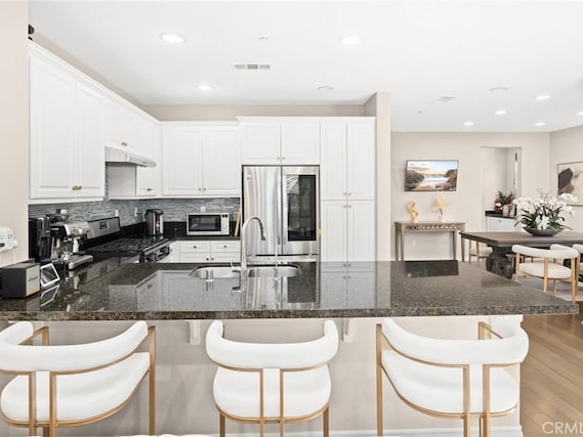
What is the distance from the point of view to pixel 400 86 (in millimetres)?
4400

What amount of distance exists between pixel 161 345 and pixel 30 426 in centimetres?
71

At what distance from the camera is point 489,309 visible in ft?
5.29

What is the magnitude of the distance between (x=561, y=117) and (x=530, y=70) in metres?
3.06

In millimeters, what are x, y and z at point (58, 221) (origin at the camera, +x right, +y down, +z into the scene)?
(-1706, 22, 2859)

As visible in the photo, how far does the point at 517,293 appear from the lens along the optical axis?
183 centimetres

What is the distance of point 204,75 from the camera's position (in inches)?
154

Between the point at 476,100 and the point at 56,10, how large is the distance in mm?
4724

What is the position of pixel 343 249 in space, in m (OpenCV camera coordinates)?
(0.62, 0.36, 4.69)

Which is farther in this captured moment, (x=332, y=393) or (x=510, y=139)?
(x=510, y=139)

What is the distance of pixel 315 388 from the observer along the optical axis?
4.97ft

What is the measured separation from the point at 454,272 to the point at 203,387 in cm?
154

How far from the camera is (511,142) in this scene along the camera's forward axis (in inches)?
311

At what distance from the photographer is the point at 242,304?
1665mm

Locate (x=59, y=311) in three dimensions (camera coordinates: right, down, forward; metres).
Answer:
(-0.92, 0.37, 1.54)

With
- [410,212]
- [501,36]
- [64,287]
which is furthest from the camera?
[410,212]

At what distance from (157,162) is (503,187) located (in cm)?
774

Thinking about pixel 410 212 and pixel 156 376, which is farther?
pixel 410 212

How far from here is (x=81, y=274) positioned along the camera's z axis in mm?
2389

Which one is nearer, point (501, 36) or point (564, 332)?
point (501, 36)

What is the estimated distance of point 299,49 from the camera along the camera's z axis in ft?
10.6

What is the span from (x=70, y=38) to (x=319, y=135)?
2.66 meters

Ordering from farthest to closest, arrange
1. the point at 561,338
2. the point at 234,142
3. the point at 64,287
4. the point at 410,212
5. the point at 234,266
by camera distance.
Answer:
the point at 410,212 → the point at 234,142 → the point at 561,338 → the point at 234,266 → the point at 64,287
